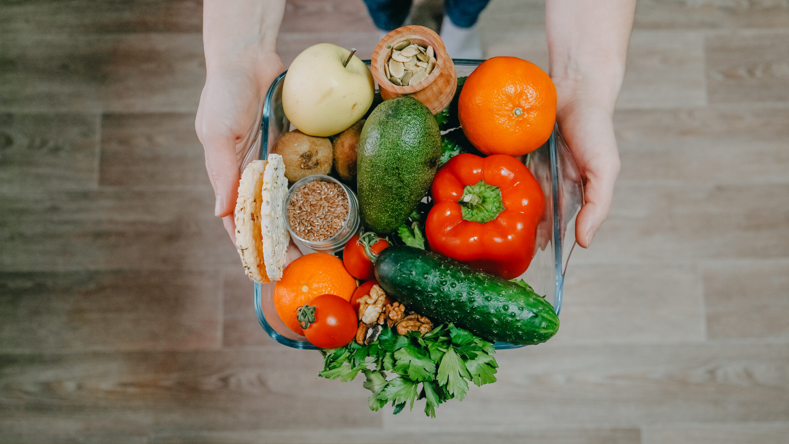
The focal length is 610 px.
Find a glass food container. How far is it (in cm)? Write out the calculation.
Location: (547, 230)
Endpoints: (244, 166), (574, 213)
Apparent size = √((574 − 244)² + (213 − 166)²) = 333 px
Physical size ≈ 28.5 cm
Distance = focal length × physical size / apparent size = 610 × 28.5 / 333 = 52.2 cm
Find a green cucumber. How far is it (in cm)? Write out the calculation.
Location: (466, 297)
Endpoints: (374, 262), (558, 330)
Apparent size = √((558 − 374)² + (330 − 262)²) = 196 px
Physical size ≈ 14.7 cm
Distance = focal length × physical size / apparent size = 610 × 14.7 / 196 = 45.8 cm
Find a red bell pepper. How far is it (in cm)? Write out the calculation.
Location: (485, 213)
Endpoints: (457, 155), (517, 275)
Apparent size = √((517 − 457)² + (275 − 155)²) = 134 px
Physical size ≈ 10.8 cm
Distance = focal length × physical size / apparent size = 610 × 10.8 / 134 = 49.2 cm
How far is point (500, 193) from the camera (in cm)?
49.5
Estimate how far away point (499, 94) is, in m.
0.461
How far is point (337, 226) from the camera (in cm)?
49.1
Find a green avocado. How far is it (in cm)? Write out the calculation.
Location: (396, 162)
Endpoints: (380, 234), (411, 98)
Apparent size = √((411 − 380)² + (234 − 98)²) = 139 px
Physical size ≈ 10.5 cm
Distance = focal length × physical size / apparent size = 610 × 10.5 / 139 = 46.1 cm
